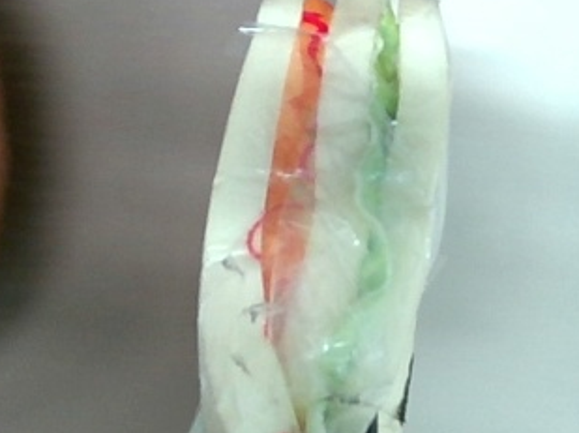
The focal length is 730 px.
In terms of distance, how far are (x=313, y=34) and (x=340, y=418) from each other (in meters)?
0.070

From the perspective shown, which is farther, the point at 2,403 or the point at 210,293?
the point at 2,403

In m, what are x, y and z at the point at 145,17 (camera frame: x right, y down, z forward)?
(-0.059, -0.083, 0.307)

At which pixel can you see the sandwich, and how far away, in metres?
[317, 280], 0.123 metres

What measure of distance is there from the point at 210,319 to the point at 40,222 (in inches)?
9.27

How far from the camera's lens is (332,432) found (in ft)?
0.399

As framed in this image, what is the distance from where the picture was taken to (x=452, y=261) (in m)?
0.321

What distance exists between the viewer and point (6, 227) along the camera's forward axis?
13.44 inches

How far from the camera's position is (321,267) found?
0.124 m

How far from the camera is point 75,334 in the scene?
0.354 metres

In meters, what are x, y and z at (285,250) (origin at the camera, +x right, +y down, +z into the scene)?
(0.000, 0.006, 0.125)

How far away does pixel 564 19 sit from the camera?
28.5 cm

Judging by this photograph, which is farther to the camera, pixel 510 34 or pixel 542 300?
pixel 542 300

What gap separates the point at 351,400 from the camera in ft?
0.406

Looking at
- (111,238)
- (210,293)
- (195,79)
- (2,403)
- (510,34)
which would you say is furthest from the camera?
(2,403)

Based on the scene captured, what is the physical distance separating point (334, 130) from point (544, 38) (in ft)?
0.637

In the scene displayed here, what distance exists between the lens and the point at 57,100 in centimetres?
32.1

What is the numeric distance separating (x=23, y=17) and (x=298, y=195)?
0.230m
